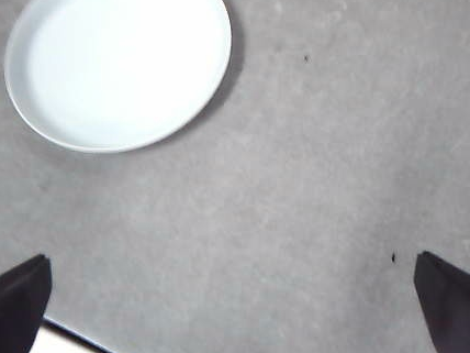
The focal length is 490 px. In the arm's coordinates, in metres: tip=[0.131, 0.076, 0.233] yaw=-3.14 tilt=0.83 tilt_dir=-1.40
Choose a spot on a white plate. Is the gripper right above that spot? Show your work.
White plate: pixel (118, 55)
Where the gripper would land: (291, 342)
Error right in the picture: about -0.135 m
Error up in the picture: about 0.222 m
Picture right, in the arm's axes = (cos(yaw), sin(yaw)) = (cos(-3.14), sin(-3.14)) = (-1.000, -0.002)
Picture up, in the arm's axes = (-sin(yaw), cos(yaw)) = (0.002, -1.000)
Move = error right * picture right + error up * picture up = -0.135 * (-1.000, -0.002) + 0.222 * (0.002, -1.000) = (0.135, -0.222) m
Target = tip + move = (0.131, 0.076) + (0.135, -0.222) = (0.266, -0.146) m
Length of the move = sqrt(0.135^2 + (-0.222)^2) = 0.260 m
Lined up (within 0.02 m)? 0.260 >= 0.02, so no
